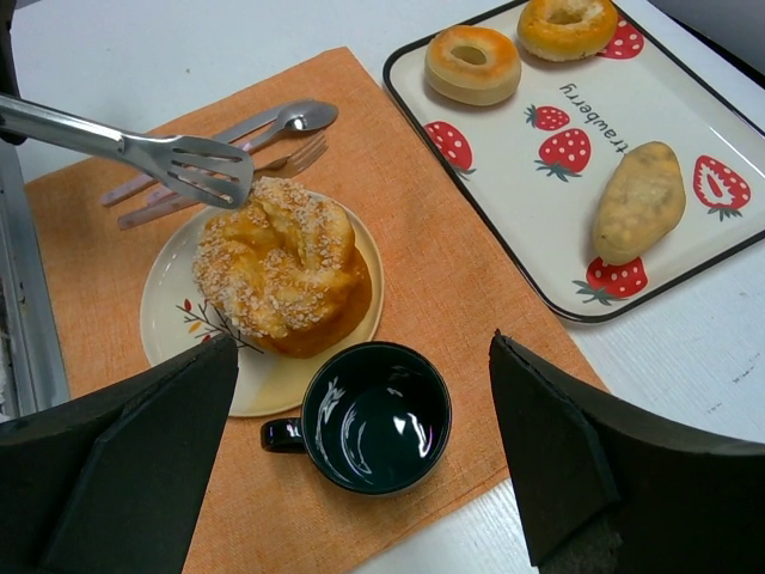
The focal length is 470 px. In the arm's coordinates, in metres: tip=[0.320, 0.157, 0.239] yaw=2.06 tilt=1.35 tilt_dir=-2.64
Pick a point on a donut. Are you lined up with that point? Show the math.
Donut: pixel (471, 60)
Where the gripper would land, going straight down: (392, 446)
Gap right in the picture ≈ 0.080 m
Gap up in the picture ≈ 0.364 m
Picture right, in the arm's axes = (cos(yaw), sin(yaw)) = (cos(2.06), sin(2.06)) = (-0.470, 0.883)
Picture up, in the arm's axes = (-sin(yaw), cos(yaw)) = (-0.883, -0.470)
Move = gap right × picture right + gap up × picture up = 0.080 × (-0.470, 0.883) + 0.364 × (-0.883, -0.470) = (-0.359, -0.100) m
New position = tip + move = (0.320, 0.157) + (-0.359, -0.100) = (-0.039, 0.057) m
Length of the move = √((-0.359)² + (-0.100)²) = 0.373 m
Lined up (within 0.02 m)? 0.373 ≥ 0.02, so no
